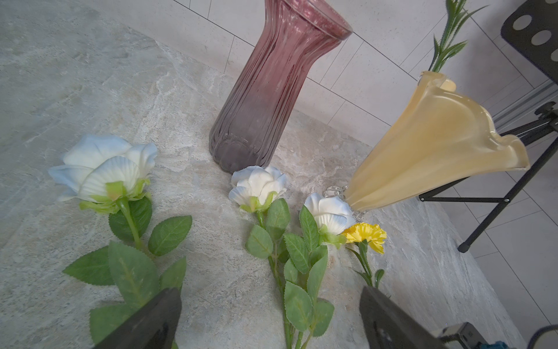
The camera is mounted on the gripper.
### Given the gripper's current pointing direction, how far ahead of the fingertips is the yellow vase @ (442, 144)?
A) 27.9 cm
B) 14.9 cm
B) 14.9 cm

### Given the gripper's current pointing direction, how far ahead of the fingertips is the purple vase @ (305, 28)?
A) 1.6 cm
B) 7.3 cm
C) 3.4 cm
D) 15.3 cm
D) 15.3 cm

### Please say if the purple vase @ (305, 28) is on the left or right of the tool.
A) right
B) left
A) right

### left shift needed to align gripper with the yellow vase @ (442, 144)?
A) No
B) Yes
A) No

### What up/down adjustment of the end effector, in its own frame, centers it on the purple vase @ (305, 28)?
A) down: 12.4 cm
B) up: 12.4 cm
B) up: 12.4 cm

